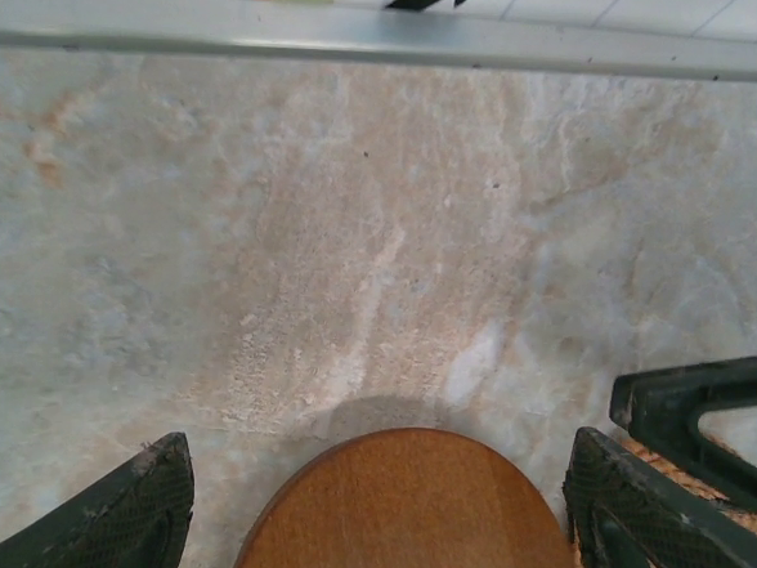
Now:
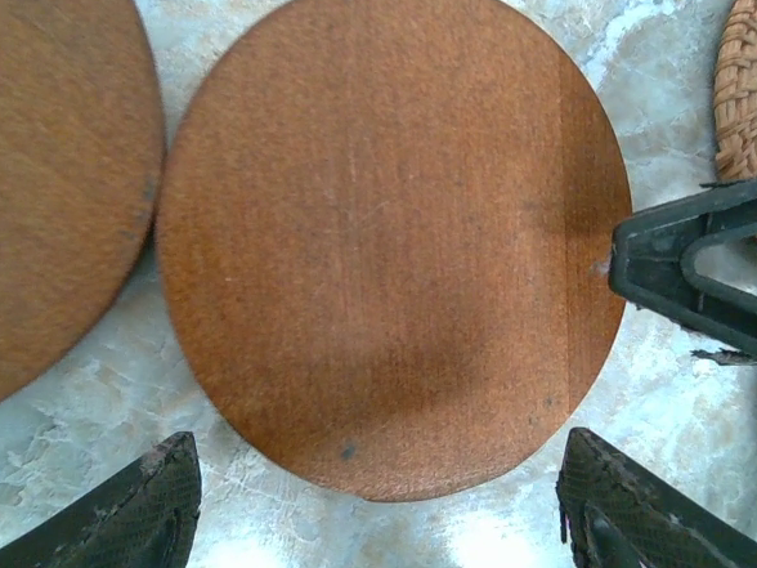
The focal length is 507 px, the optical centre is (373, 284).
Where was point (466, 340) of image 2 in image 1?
out of view
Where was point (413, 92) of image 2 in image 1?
moved
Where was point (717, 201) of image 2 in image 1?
moved
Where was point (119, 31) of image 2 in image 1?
out of view
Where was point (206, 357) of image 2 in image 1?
out of view
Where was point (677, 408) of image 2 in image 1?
out of view
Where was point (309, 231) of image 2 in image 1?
out of view
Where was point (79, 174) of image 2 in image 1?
out of view
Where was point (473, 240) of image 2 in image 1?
out of view
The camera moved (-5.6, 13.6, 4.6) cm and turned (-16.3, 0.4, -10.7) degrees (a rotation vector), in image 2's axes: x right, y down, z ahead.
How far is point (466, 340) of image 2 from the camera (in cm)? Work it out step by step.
In image 1: out of view, so can't triangulate
Depth ≈ 11.0 cm
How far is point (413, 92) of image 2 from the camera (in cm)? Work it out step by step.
In image 1: it moved, so can't triangulate
Depth ≈ 10.3 cm
